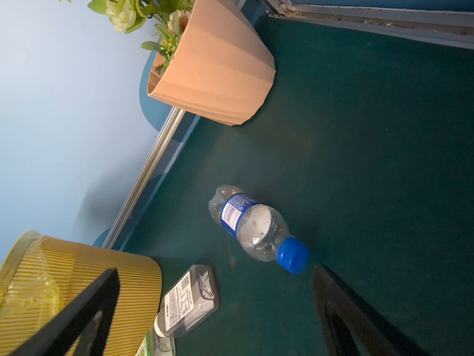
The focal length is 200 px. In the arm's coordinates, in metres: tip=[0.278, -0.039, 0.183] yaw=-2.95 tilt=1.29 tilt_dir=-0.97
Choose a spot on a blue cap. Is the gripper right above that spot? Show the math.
Blue cap: at (292, 257)
Spot straight below the gripper: (361, 291)
Error right in the picture: about -0.034 m
Error up in the picture: about 0.028 m
Picture right, in the arm's axes = (cos(yaw), sin(yaw)) = (cos(-2.95), sin(-2.95)) = (-0.982, -0.190)
Picture up, in the arm's axes = (-sin(yaw), cos(yaw)) = (0.190, -0.982)
Move = error right * picture right + error up * picture up = -0.034 * (-0.982, -0.190) + 0.028 * (0.190, -0.982) = (0.039, -0.021) m
Goal = tip + move = (0.278, -0.039) + (0.039, -0.021) = (0.317, -0.060) m
Length of the move = sqrt(0.039^2 + (-0.021)^2) = 0.044 m
Lined up (within 0.02 m)? 0.044 >= 0.02, so no
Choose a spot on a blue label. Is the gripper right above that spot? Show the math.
Blue label: at (241, 202)
Spot straight below the gripper: (361, 291)
Error right in the picture: about -0.086 m
Error up in the picture: about 0.101 m
Picture right, in the arm's axes = (cos(yaw), sin(yaw)) = (cos(-2.95), sin(-2.95)) = (-0.982, -0.190)
Picture up, in the arm's axes = (-sin(yaw), cos(yaw)) = (0.190, -0.982)
Move = error right * picture right + error up * picture up = -0.086 * (-0.982, -0.190) + 0.101 * (0.190, -0.982) = (0.104, -0.083) m
Goal = tip + move = (0.278, -0.039) + (0.104, -0.083) = (0.382, -0.122) m
Length of the move = sqrt(0.104^2 + (-0.083)^2) = 0.133 m
Lined up (within 0.02 m)? 0.133 >= 0.02, so no
